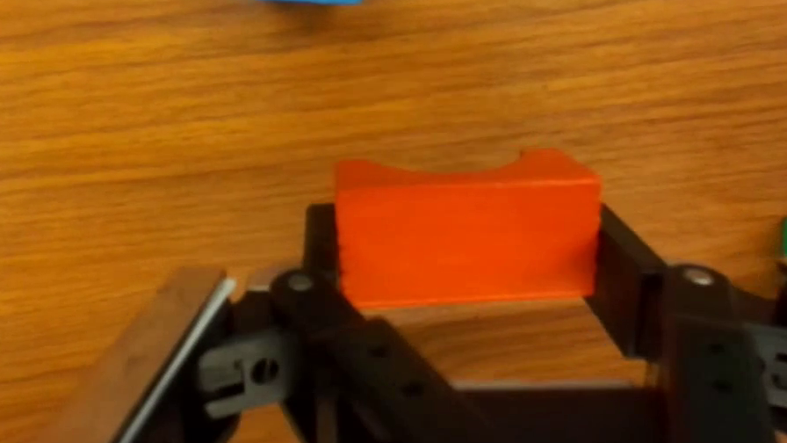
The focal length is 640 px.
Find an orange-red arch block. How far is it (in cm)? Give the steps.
Pixel: (466, 236)
Endpoints: (338, 236), (600, 221)
Size in the image = sqrt((600 - 338)^2 + (236 - 221)^2) = 262 px
Physical size ≈ 5.9 cm
Depth = focal length * physical size / size in the image = 640 * 5.9 / 262 = 14.4 cm
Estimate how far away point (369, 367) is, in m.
0.091
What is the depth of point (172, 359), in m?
0.098
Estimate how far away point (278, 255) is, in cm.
20.8
